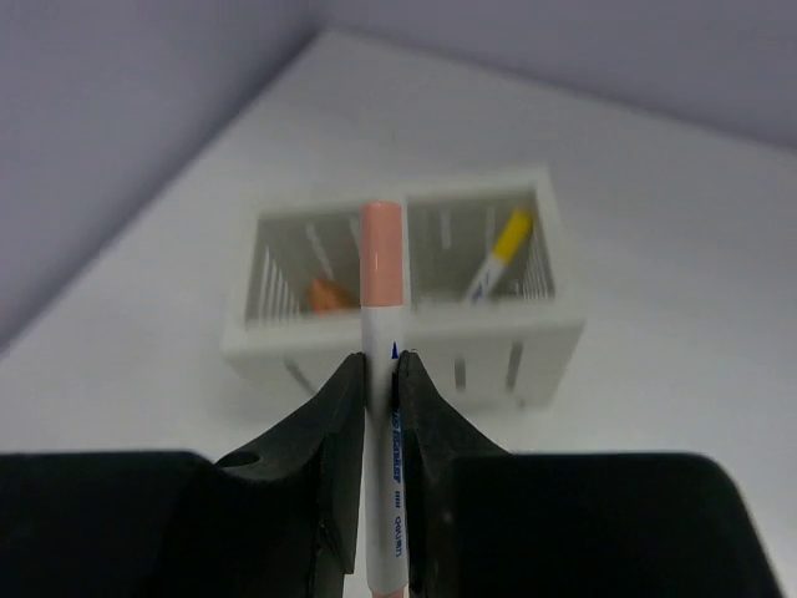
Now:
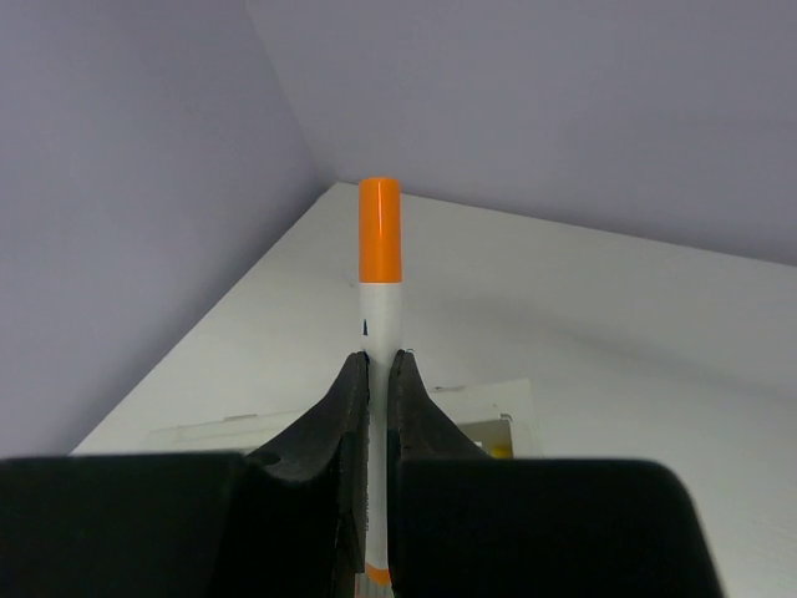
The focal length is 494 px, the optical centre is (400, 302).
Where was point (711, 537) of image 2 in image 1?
on the gripper
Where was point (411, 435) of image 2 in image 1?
on the gripper
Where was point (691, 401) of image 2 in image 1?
[620, 242]
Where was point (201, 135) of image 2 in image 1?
out of view
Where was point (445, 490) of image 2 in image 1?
on the gripper
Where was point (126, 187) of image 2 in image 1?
[141, 29]
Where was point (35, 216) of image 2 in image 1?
[62, 46]
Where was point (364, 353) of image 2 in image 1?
on the gripper
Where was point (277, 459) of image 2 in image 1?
on the gripper
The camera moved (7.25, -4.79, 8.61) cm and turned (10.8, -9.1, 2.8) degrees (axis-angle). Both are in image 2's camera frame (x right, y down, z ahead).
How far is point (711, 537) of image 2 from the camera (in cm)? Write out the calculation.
Same point in image 1: it moves with the camera, so can't triangulate
Depth by eye ≈ 3.0 cm
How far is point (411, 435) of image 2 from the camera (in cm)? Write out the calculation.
Same point in image 1: it moves with the camera, so can't triangulate
Depth by eye ≈ 8.6 cm
